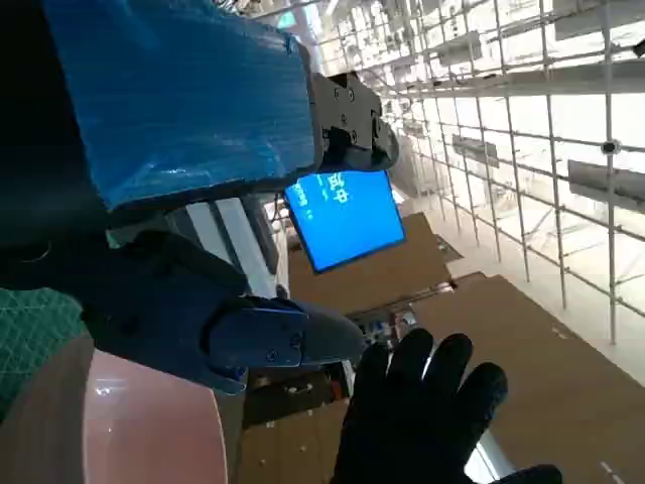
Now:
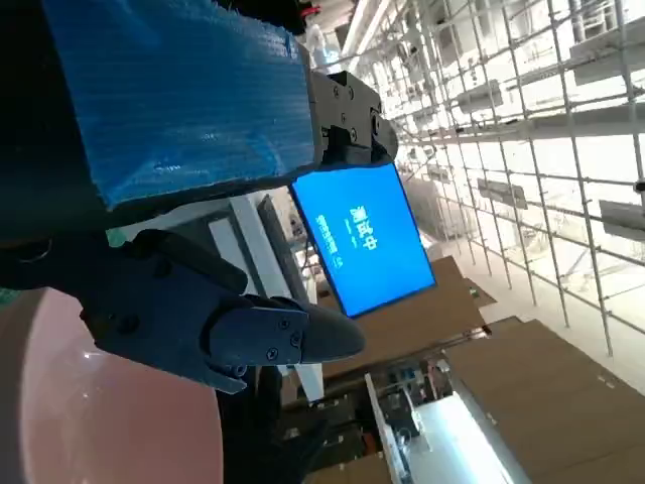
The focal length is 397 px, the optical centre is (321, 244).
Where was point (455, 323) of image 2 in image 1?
[422, 277]
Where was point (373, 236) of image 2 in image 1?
[344, 189]
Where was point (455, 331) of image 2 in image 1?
[422, 285]
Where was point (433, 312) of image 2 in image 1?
[403, 266]
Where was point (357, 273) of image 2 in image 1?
[327, 227]
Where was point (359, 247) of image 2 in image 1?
[330, 200]
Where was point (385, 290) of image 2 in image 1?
[355, 245]
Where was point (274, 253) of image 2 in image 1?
[242, 205]
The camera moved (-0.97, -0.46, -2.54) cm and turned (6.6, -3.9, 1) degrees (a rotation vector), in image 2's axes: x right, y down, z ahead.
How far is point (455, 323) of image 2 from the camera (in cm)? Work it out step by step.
Match in image 1: (422, 277)
Lens distortion: small
Without the rotation = (422, 277) rotated by (-6.6, 3.9, -1) degrees = (454, 323)
Disparity in x = 454 − 455 = -1 px, too small to triangulate
Estimated depth ≈ 373.1 cm
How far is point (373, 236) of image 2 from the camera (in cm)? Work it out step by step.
Match in image 1: (344, 189)
Lens distortion: small
Without the rotation = (344, 189) rotated by (-6.6, 3.9, -1) degrees = (370, 234)
Disparity in x = 370 − 373 = -3 px, too small to triangulate
Estimated depth ≈ 133.6 cm
